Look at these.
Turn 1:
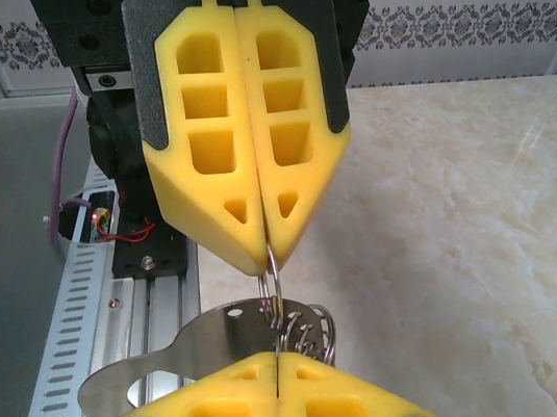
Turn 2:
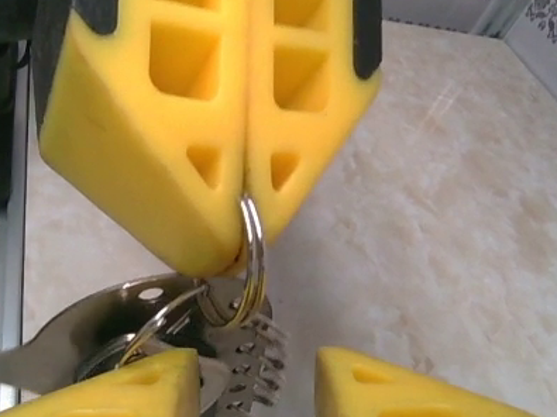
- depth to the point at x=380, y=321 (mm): 433
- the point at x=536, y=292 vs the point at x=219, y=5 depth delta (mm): 439
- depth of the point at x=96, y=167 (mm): 83
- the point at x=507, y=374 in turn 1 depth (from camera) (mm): 328
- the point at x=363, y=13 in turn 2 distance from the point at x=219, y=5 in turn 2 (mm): 26
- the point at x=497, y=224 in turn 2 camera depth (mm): 562
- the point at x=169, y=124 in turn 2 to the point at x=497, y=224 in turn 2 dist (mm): 542
